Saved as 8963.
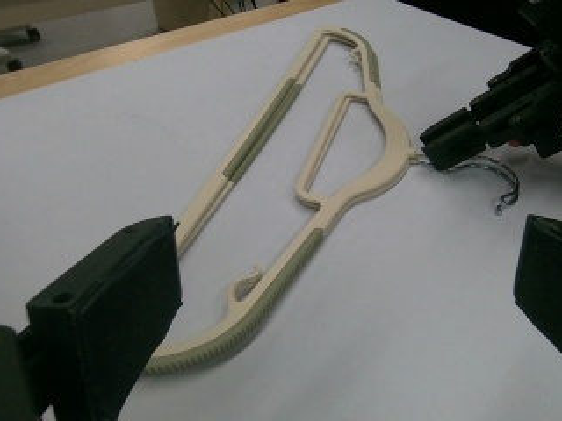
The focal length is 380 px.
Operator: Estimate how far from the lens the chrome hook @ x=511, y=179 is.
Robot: Around 273 millimetres.
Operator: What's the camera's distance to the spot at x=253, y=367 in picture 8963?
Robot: It's about 180 millimetres away.
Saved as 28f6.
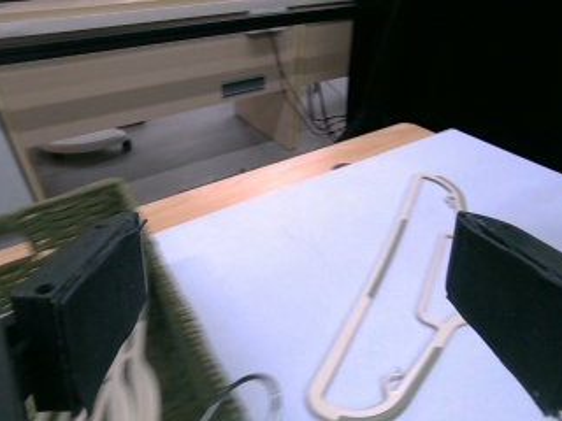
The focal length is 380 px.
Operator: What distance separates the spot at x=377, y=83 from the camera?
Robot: About 1483 millimetres.
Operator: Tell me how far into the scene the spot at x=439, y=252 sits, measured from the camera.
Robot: About 456 millimetres from the camera.
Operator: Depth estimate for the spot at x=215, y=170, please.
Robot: That's 1744 millimetres.
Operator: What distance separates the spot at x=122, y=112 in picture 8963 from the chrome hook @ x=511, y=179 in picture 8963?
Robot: Looks like 319 millimetres.
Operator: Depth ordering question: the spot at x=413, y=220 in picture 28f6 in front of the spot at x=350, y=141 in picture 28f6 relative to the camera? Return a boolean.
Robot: True
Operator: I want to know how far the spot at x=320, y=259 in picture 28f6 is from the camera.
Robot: It's roughly 441 millimetres from the lens.
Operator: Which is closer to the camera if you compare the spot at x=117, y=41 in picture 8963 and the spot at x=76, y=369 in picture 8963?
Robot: The spot at x=76, y=369 in picture 8963.
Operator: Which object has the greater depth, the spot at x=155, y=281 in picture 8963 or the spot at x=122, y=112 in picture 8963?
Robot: Probably the spot at x=122, y=112 in picture 8963.
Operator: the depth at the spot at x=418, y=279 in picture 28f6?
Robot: The camera is 420 millimetres from the spot at x=418, y=279 in picture 28f6.
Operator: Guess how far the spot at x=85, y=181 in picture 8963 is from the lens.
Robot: Approximately 271 millimetres.
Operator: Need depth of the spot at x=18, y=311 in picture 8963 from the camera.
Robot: 202 millimetres, roughly.
